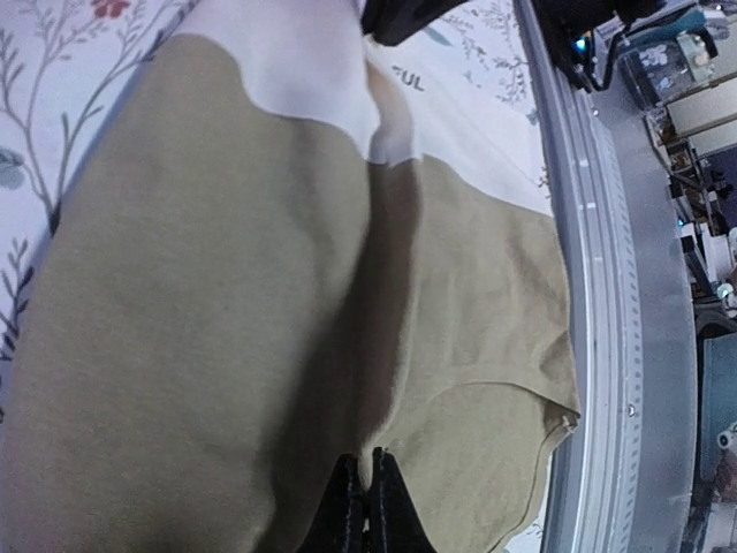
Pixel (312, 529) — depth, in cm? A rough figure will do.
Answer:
6 centimetres
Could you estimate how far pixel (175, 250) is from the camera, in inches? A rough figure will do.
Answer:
4 inches
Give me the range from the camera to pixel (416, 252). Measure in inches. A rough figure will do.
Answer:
5 inches
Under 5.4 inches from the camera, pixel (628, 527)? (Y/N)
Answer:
N
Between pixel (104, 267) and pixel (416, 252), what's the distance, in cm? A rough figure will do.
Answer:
9 centimetres
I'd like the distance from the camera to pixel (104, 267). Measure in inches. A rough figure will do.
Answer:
3 inches
